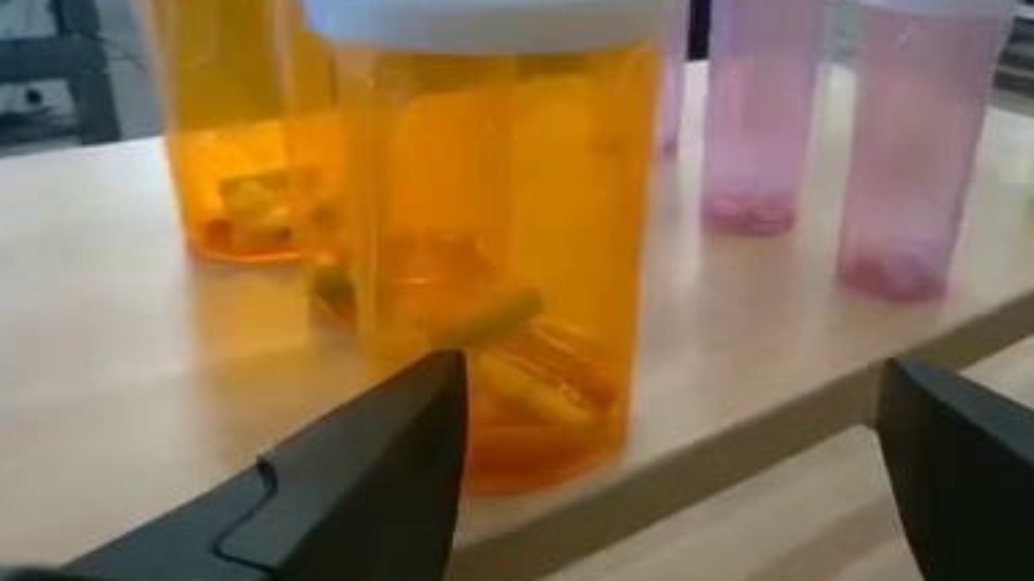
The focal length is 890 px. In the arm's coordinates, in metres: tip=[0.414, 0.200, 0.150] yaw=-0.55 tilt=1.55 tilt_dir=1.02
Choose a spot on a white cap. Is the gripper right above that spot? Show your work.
White cap: at (481, 1)
Spot straight below the gripper: (684, 517)
Error right in the image ≈ -0.025 m
Error up in the image ≈ -0.001 m
Image right, in the arm's axes = (cos(yaw), sin(yaw)) = (cos(-0.55), sin(-0.55)) = (0.853, -0.523)
Image up, in the arm's axes = (-sin(yaw), cos(yaw)) = (0.523, 0.853)
Move = error right × image right + error up × image up = -0.025 × (0.853, -0.523) + (-0.001) × (0.523, 0.853) = (-0.022, 0.012) m
Goal = tip + move = (0.414, 0.200) + (-0.022, 0.012) = (0.392, 0.212) m
Length of the move = √((-0.022)² + 0.012²) = 0.025 m
Lined up (within 0.02 m)? 0.025 ≥ 0.02, so no
